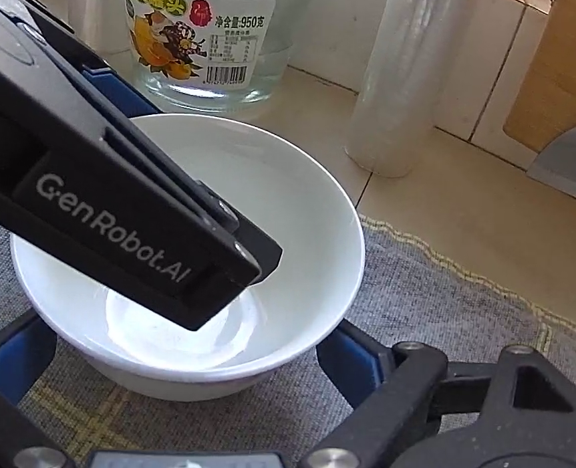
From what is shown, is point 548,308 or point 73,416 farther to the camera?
point 548,308

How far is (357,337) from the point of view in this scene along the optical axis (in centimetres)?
12.0

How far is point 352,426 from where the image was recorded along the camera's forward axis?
0.07m

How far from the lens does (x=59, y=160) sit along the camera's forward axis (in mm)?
62

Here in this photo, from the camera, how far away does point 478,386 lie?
95mm

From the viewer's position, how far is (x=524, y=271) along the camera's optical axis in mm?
253

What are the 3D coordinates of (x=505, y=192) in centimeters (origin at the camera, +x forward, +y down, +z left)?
(30.2, -2.4, -14.3)

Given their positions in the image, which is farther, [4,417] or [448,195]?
[448,195]

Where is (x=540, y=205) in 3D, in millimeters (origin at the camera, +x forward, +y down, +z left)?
(302, -16, -171)

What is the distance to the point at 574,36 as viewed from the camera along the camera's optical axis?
0.21 metres

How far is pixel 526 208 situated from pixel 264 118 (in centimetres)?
17.8

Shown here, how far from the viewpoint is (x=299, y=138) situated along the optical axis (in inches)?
11.39

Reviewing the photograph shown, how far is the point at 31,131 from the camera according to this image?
5.7 cm

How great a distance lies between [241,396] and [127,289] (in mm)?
96

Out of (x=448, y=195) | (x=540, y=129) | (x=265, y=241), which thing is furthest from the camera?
(x=448, y=195)

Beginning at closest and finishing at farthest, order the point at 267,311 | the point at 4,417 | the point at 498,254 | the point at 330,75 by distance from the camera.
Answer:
the point at 4,417 → the point at 267,311 → the point at 498,254 → the point at 330,75

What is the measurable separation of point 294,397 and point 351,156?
159 mm

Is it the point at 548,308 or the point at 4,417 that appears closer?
the point at 4,417

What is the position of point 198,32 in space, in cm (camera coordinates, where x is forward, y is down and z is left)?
(23.7, -10.3, 4.3)

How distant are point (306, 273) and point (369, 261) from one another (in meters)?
0.07

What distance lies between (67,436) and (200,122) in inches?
4.63

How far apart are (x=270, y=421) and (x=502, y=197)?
0.698 feet

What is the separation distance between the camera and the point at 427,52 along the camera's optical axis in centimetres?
23.5
